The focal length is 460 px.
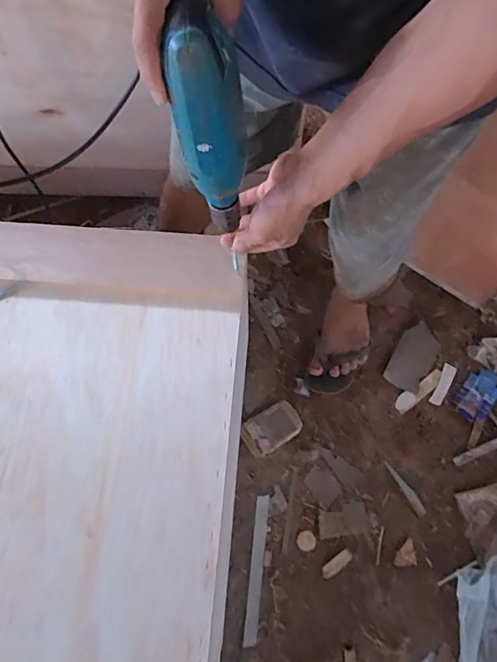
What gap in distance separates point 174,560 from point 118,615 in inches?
3.00

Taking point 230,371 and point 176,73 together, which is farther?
point 230,371

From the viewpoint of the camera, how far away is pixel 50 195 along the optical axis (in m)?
1.137

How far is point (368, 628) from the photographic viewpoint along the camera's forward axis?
0.847 m

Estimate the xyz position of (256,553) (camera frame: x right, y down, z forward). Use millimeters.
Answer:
(16, 435, 895)

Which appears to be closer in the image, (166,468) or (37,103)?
(166,468)

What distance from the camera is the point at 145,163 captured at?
0.975m

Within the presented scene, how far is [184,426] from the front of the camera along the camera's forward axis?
0.544 metres

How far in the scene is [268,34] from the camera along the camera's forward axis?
0.433m

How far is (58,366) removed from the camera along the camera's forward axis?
22.36 inches

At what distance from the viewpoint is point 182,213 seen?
2.811 feet

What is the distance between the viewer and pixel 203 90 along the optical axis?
33.9 centimetres

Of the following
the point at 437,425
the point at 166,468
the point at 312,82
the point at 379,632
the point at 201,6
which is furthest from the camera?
the point at 437,425

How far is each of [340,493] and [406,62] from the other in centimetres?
79.4

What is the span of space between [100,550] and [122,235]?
0.379 m

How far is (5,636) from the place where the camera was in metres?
0.470

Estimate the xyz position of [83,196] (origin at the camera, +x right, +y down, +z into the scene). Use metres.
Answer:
(-0.410, -0.336, 1.144)

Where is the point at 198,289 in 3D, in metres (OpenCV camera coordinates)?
(-0.064, -0.053, 0.592)

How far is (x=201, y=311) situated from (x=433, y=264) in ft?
2.209

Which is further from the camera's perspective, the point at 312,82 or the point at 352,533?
the point at 352,533

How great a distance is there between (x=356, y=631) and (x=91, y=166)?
42.32 inches

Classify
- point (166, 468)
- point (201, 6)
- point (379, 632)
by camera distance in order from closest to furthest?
point (201, 6)
point (166, 468)
point (379, 632)

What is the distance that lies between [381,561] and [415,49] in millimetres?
868
